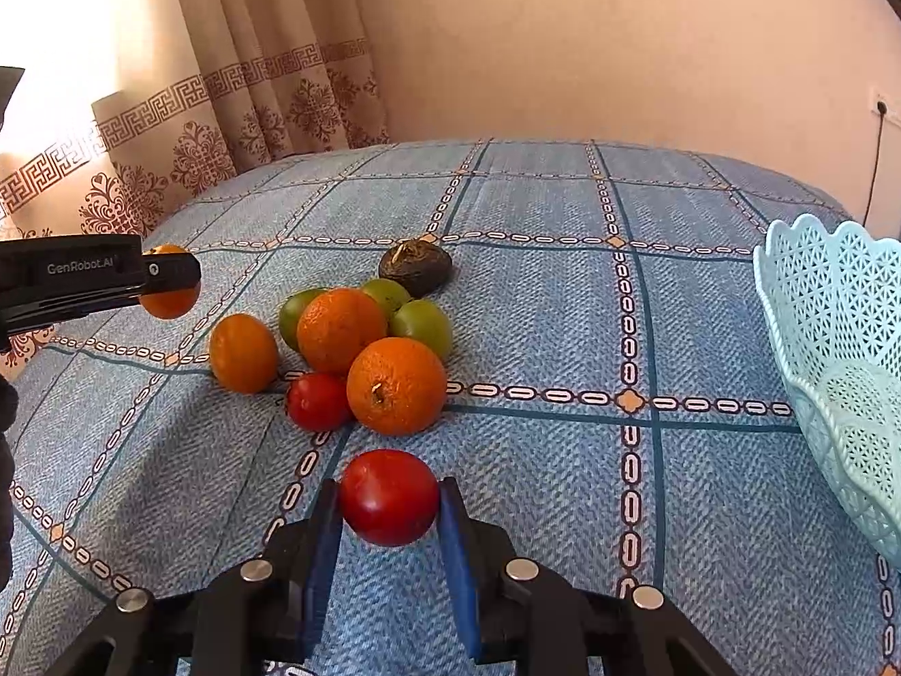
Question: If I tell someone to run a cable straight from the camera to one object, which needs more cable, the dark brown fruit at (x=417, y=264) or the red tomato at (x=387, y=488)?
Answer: the dark brown fruit

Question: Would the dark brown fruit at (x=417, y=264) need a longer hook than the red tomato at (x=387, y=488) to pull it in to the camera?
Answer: yes

